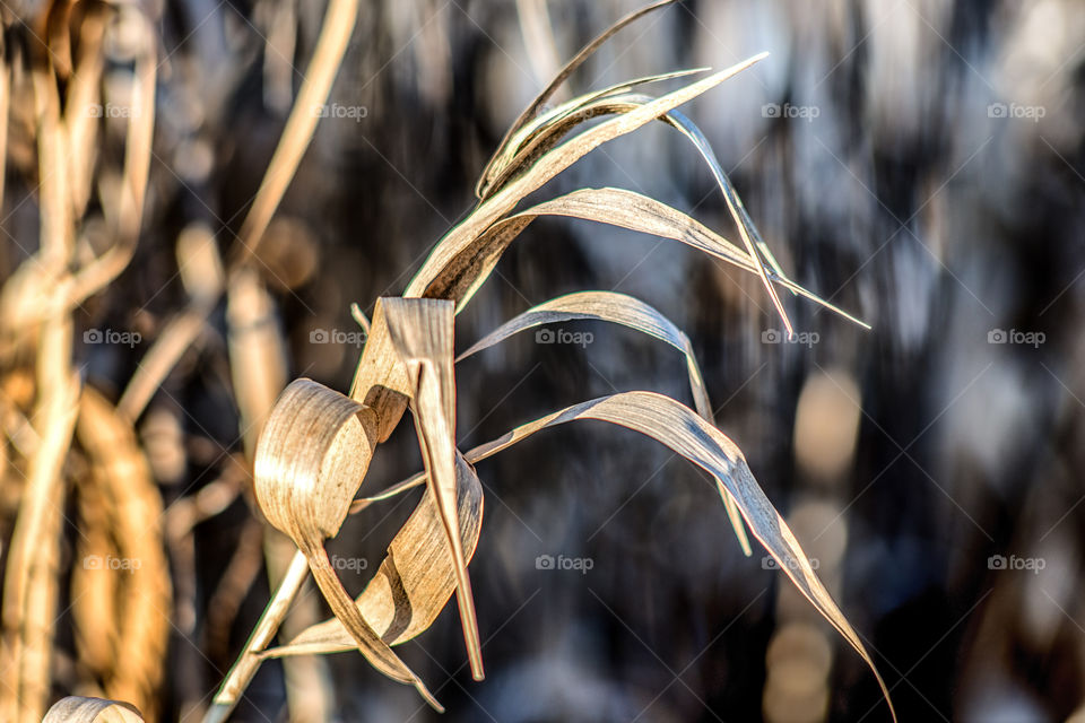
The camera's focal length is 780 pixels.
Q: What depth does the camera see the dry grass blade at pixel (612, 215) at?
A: 9.6 inches
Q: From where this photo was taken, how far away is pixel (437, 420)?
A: 8.0 inches
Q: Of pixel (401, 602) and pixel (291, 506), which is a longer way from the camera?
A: pixel (401, 602)
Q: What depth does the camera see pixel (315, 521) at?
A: 8.1 inches
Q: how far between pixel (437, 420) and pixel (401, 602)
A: 2.9 inches
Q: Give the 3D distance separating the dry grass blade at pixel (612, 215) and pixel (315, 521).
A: 5.0 inches
